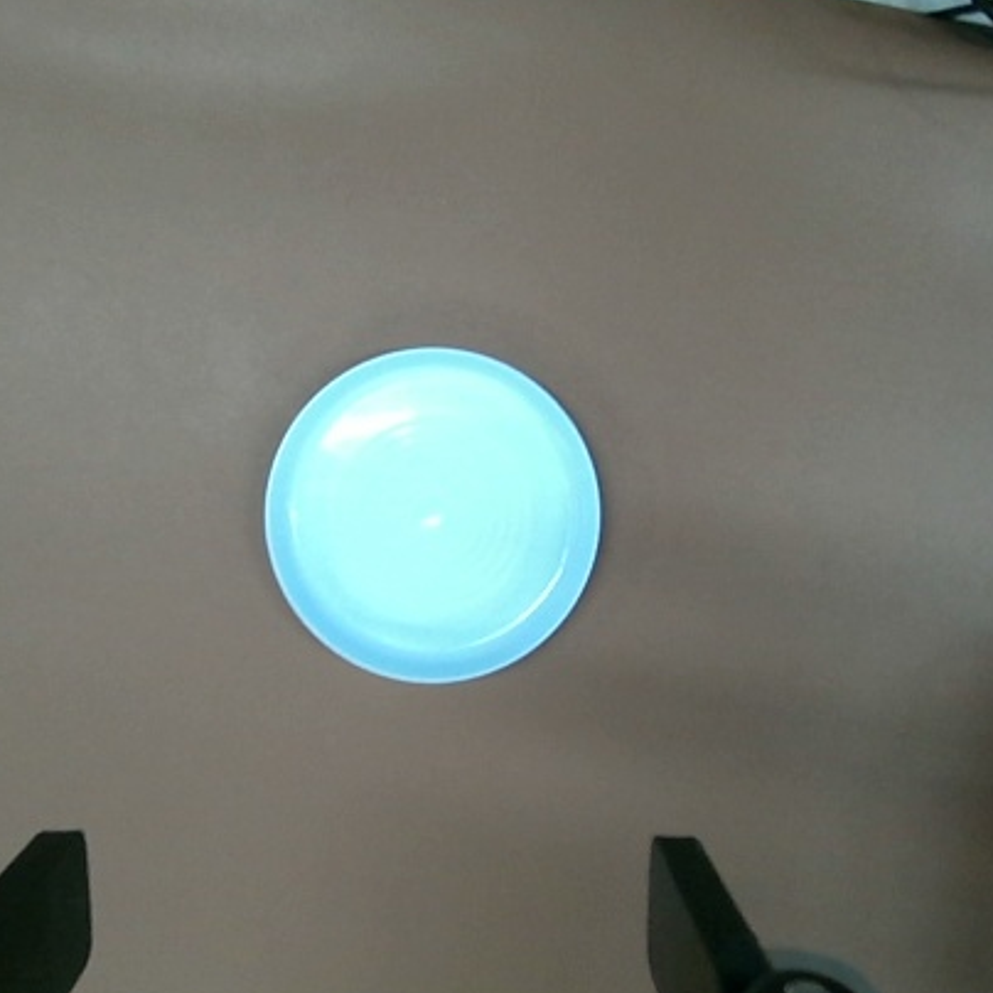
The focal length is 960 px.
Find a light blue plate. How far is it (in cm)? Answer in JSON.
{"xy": [433, 492], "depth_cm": 53.9}
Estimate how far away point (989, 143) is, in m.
0.513
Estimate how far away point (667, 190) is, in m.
0.526
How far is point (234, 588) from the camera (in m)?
0.556
